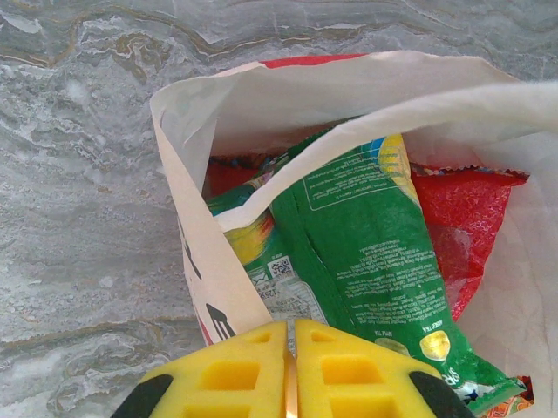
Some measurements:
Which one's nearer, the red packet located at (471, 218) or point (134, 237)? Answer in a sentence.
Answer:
The nearer one is the red packet located at (471, 218).
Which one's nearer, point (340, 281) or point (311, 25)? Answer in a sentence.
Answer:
The nearer one is point (340, 281).
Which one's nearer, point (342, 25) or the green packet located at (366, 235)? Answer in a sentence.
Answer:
The nearer one is the green packet located at (366, 235).
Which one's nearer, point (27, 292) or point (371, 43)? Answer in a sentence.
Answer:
The nearer one is point (27, 292).
